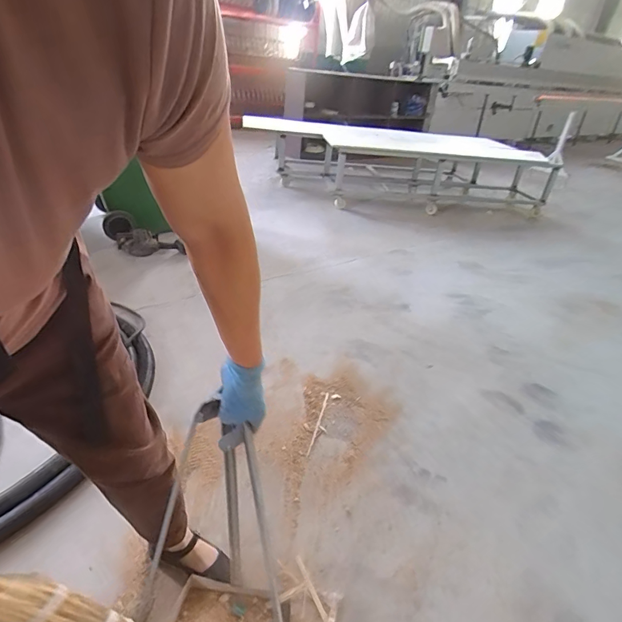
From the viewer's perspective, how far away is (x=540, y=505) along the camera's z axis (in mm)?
1209

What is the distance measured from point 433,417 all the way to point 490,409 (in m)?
0.230

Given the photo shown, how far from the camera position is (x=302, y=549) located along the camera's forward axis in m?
1.037

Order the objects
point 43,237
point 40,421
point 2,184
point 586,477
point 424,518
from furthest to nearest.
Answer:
1. point 586,477
2. point 424,518
3. point 40,421
4. point 43,237
5. point 2,184

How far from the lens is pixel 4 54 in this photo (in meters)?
0.164

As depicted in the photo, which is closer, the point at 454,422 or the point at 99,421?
the point at 99,421

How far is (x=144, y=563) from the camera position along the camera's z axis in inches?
38.03

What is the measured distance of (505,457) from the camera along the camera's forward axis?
4.384 ft

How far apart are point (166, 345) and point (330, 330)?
76.9cm

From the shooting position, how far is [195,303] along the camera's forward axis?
1978 mm

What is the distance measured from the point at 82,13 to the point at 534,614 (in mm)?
1342

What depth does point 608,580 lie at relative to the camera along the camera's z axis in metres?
1.060

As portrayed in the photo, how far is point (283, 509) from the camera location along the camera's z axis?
1.121 metres

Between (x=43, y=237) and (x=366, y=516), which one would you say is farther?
(x=366, y=516)

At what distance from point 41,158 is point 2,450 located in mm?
1323

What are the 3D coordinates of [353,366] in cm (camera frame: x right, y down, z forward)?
(18.0, 23.3, 167.0)

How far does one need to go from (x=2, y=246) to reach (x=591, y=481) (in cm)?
159.9

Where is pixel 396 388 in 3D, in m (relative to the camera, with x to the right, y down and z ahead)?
(0.338, 0.304, 1.549)

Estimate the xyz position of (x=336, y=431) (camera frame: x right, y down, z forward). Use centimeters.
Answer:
(8.9, 41.0, 134.5)

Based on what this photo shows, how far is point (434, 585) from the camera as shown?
0.974m

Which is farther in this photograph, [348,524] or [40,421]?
[348,524]

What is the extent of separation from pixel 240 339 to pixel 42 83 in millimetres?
349

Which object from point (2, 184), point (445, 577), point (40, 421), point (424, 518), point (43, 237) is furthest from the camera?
point (424, 518)
